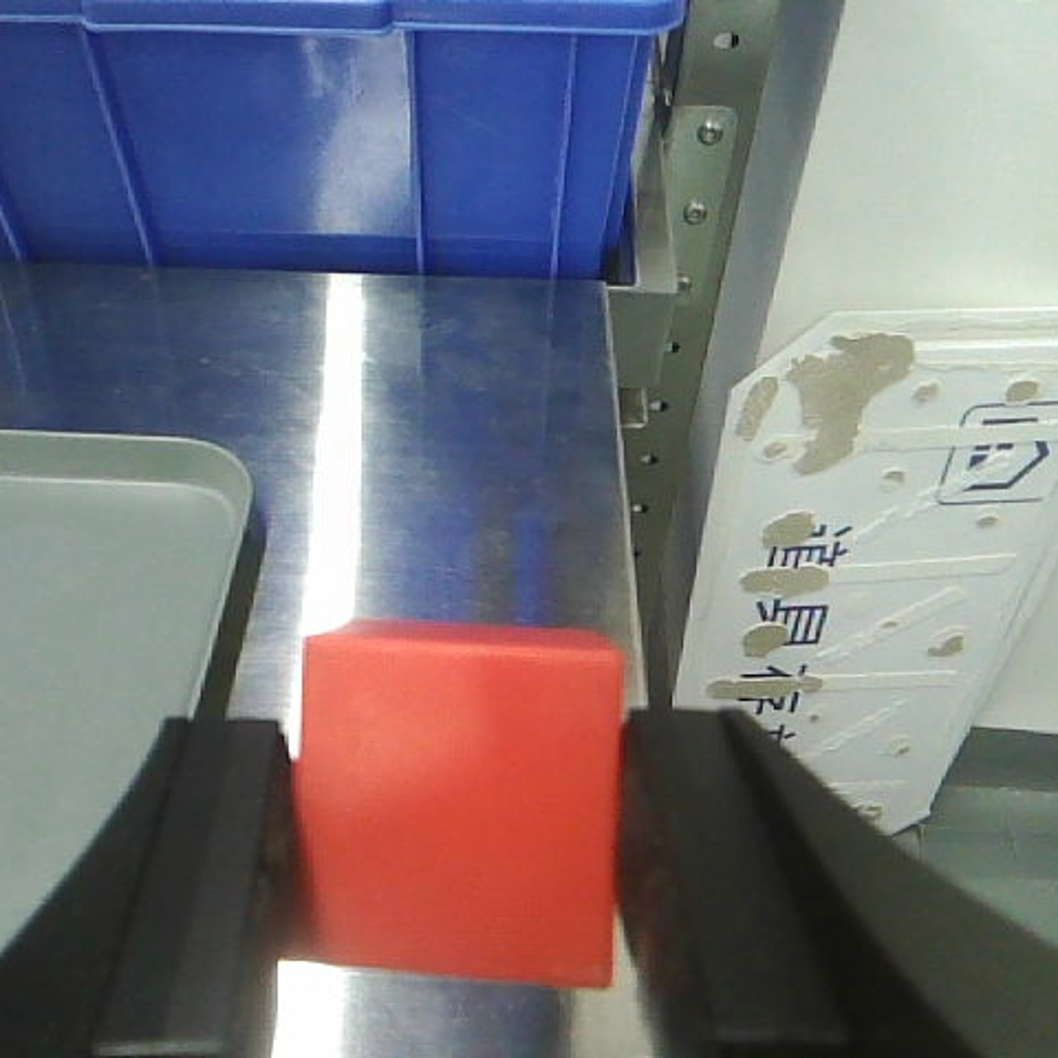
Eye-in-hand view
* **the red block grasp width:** 0.032m
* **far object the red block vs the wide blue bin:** the wide blue bin
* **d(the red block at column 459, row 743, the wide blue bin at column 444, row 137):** 0.436m
